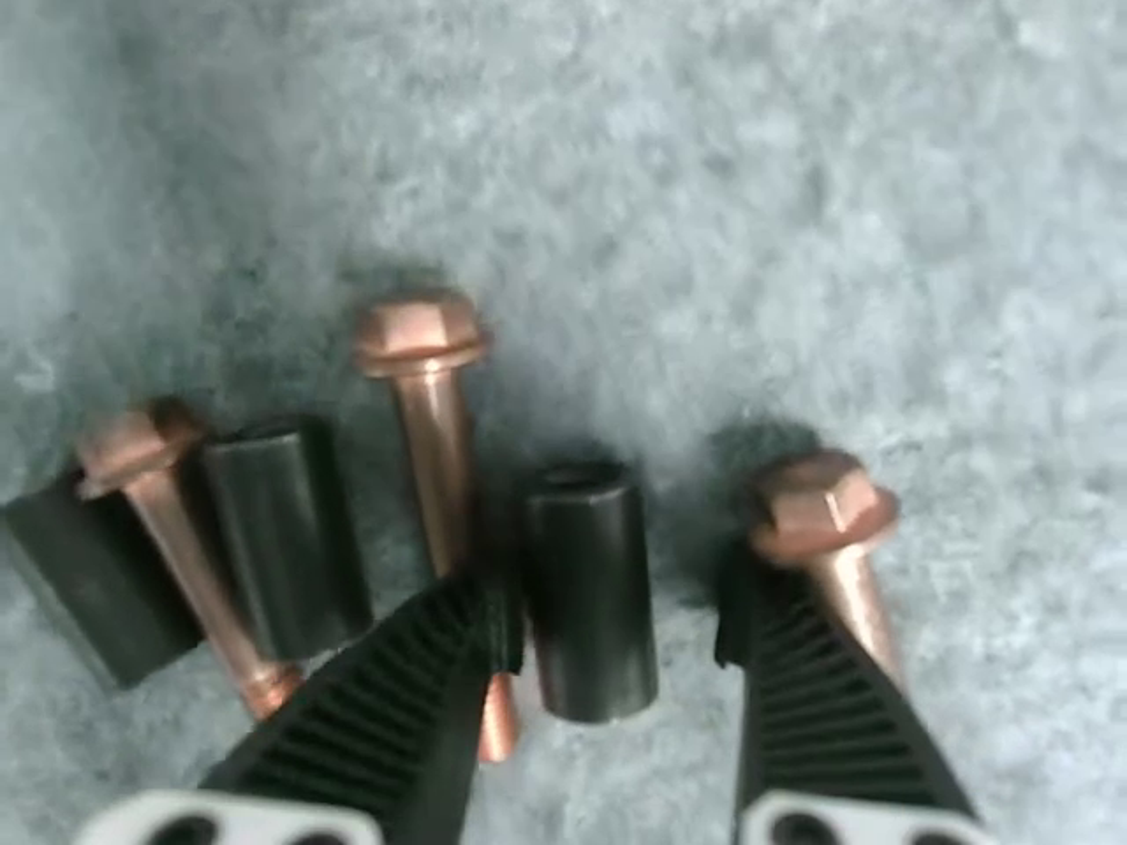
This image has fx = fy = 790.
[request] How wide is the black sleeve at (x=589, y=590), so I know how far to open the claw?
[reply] 1.7 cm
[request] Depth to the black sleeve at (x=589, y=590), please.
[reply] 10.2 cm
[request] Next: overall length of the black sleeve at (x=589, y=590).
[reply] 3.5 cm
